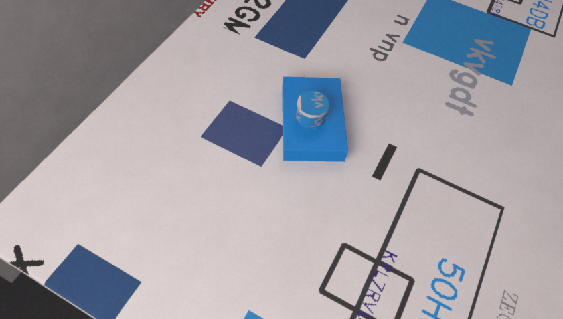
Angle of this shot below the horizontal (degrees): 58
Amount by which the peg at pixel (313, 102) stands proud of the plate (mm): 16
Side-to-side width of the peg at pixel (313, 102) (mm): 24
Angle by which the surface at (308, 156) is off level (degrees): 90
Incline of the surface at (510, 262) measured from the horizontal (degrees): 0
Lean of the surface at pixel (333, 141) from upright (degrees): 90
